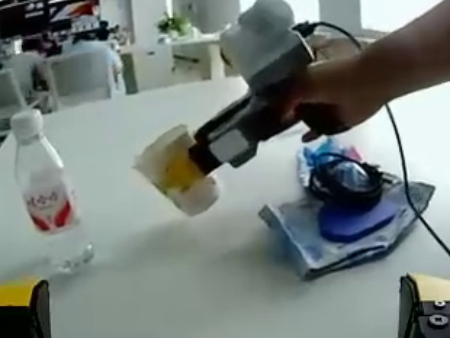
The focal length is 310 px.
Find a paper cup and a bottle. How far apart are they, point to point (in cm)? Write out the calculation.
Paper cup: pixel (164, 161), depth: about 28.9 cm
Bottle: pixel (42, 179), depth: about 25.0 cm
Gap across the image: about 11.2 cm
Depth gap = 28.9 - 25.0 = 3.9 cm
Distance = sqrt(gap across the image^2 + depth gap^2) = sqrt(11.2^2 + 3.9^2) = 11.9 cm
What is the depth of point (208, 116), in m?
0.741
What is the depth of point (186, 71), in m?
4.822
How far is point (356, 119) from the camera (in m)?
0.265
